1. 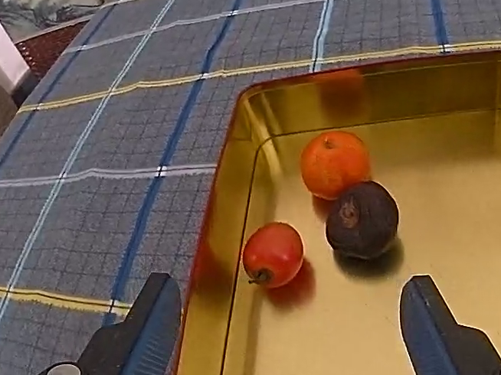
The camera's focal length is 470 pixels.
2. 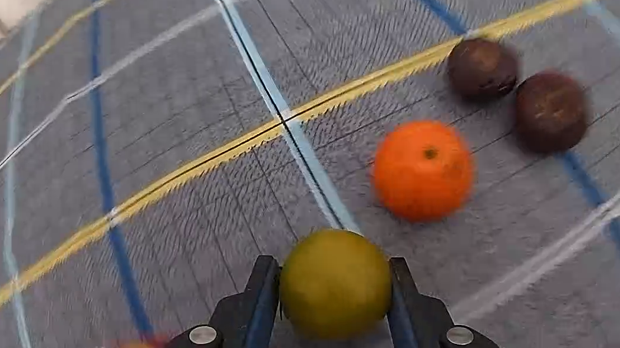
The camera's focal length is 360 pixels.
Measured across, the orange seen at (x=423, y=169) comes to 0.04 m.
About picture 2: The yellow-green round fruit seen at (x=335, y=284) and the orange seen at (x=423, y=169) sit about 0.05 m from each other.
